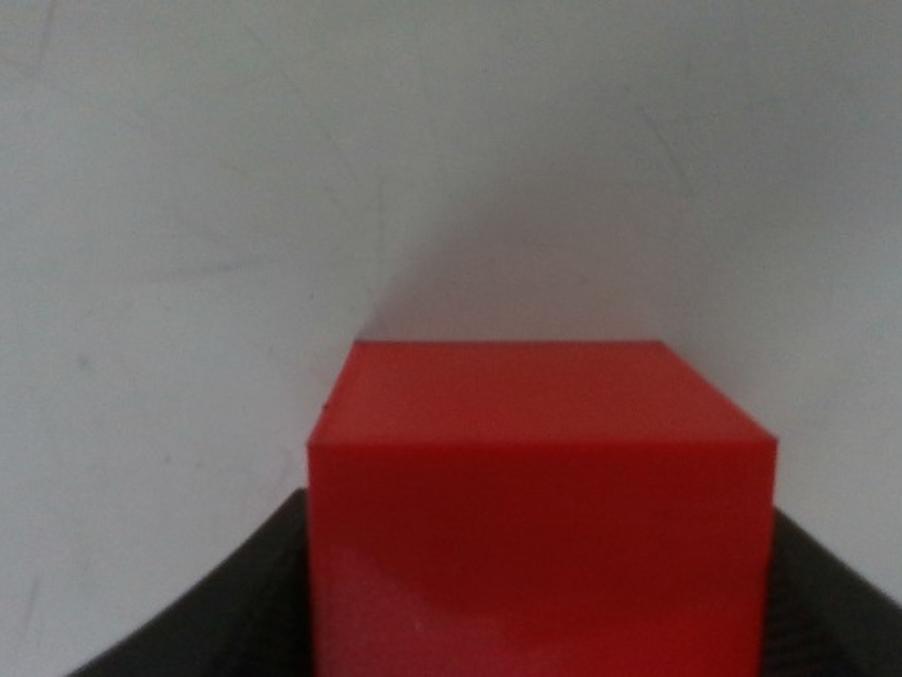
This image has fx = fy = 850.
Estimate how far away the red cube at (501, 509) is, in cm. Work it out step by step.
Actual size: about 5.1 cm
Opposite edges: (309, 509), (771, 509)
Size in pixels = 771 - 309 = 462 px
Distance from the camera = focal length * actual size / size in pixels = 850 * 5.1 / 462 = 9.4 cm
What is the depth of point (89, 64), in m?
0.124
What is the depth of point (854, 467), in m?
0.143
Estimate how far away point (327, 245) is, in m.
0.130
